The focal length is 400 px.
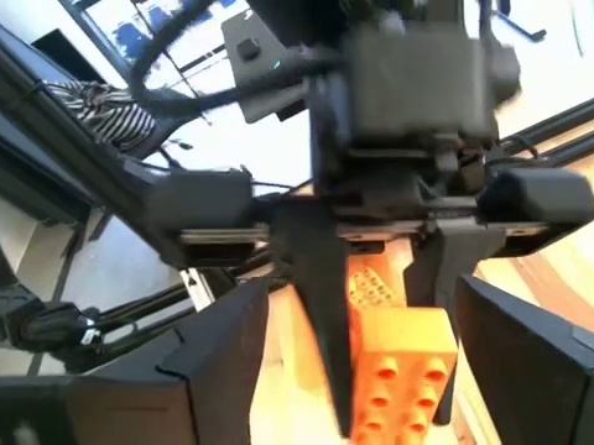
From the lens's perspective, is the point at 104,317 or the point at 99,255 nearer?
the point at 104,317

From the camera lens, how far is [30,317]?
0.53 metres

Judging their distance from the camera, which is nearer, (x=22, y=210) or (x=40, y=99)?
(x=40, y=99)

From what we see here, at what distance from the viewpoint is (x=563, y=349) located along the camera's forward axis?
0.06 m

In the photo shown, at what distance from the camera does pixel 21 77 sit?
33.1 cm

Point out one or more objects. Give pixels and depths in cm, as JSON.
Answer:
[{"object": "block", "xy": [400, 362], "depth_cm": 12.6}]

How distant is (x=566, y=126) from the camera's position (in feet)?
1.68

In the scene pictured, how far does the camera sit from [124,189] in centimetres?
41.0

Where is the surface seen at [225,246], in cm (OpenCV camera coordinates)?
(-2.9, 1.0, 16.6)

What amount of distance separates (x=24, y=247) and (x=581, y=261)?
125.18 inches

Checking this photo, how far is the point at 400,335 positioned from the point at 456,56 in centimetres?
9.3

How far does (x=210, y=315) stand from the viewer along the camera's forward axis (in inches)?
3.25

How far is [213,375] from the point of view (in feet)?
0.23

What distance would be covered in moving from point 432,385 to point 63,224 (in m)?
3.09

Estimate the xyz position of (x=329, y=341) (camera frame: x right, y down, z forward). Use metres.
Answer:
(0.012, 0.044, 0.147)

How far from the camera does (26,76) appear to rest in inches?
13.12

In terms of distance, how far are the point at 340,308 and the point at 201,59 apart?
322.5 cm

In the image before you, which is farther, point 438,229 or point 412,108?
point 438,229
